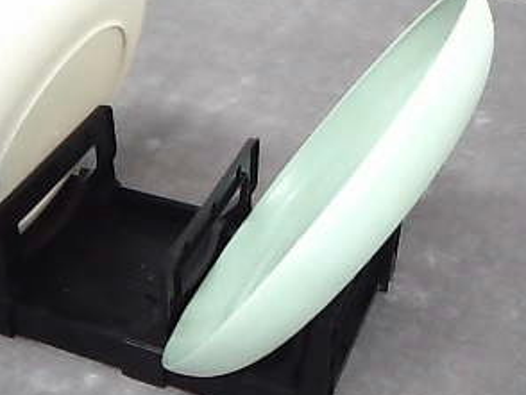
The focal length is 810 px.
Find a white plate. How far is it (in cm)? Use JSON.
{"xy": [371, 158], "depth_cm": 25.0}
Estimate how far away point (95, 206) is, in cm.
46.7
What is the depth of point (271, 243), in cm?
39.0
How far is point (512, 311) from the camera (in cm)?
41.7
